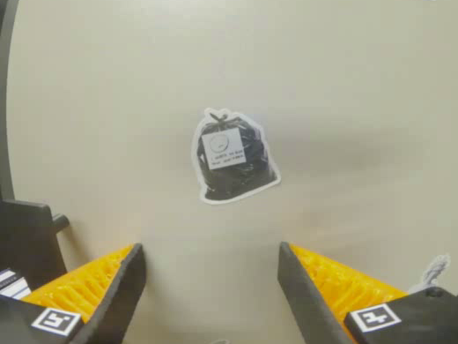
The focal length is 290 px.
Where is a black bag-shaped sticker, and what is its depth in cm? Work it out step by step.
Pixel: (236, 166)
Edges: (194, 160), (267, 146)
Span in the image = √((267 − 194)² + (160 − 146)²) = 74 px
Physical span ≈ 3.8 cm
Depth = focal length × physical span ÷ span in the image = 290 × 3.8 ÷ 74 = 14.9 cm
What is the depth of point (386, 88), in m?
0.144
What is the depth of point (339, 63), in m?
0.146
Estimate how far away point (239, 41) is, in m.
0.150
